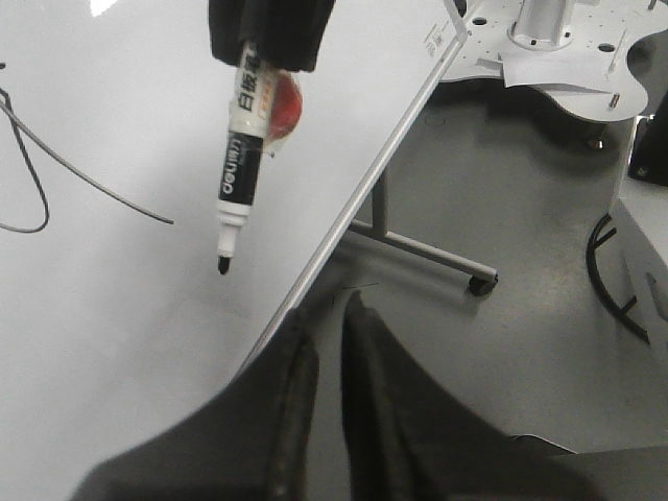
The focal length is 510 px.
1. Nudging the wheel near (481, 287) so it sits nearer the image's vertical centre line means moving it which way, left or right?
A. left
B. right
A.
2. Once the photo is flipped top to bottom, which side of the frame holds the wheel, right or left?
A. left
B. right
B.
